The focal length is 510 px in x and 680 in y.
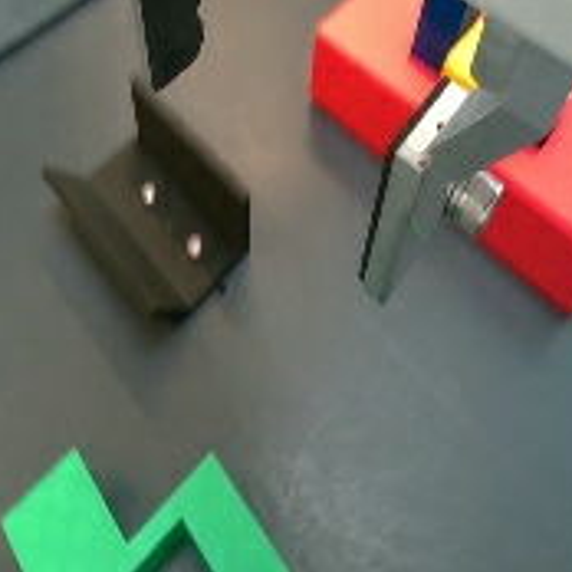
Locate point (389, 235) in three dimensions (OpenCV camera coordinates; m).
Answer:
(0.026, -0.010, 0.130)

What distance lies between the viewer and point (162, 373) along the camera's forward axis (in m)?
0.324

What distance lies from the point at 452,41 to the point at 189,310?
0.227 m

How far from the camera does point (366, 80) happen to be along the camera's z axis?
38.0 centimetres

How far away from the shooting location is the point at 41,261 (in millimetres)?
349

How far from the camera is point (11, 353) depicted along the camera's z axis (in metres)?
0.321

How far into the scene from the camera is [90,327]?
33.3 cm

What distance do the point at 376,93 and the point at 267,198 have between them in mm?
98

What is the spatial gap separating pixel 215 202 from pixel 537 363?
22.7cm

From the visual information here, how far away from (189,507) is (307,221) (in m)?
0.182

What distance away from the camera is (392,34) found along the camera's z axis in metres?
0.391

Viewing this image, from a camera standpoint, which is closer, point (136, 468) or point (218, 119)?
point (136, 468)

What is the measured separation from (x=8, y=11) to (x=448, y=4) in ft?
1.200

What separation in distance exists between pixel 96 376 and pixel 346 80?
0.245 meters

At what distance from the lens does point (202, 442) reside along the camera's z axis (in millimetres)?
309

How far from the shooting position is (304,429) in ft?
1.042

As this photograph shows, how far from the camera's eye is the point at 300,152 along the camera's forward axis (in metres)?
0.408

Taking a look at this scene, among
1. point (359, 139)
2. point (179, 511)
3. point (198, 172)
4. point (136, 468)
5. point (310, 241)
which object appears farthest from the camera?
point (359, 139)

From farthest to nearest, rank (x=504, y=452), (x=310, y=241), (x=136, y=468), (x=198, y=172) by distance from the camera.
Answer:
1. (x=310, y=241)
2. (x=198, y=172)
3. (x=504, y=452)
4. (x=136, y=468)

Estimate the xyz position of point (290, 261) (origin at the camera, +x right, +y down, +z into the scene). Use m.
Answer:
(0.003, -0.013, 0.367)

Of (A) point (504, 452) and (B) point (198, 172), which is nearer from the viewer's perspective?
(A) point (504, 452)

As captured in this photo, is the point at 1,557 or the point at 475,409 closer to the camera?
the point at 1,557

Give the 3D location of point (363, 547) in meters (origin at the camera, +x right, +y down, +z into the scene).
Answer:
(0.042, 0.109, 0.293)
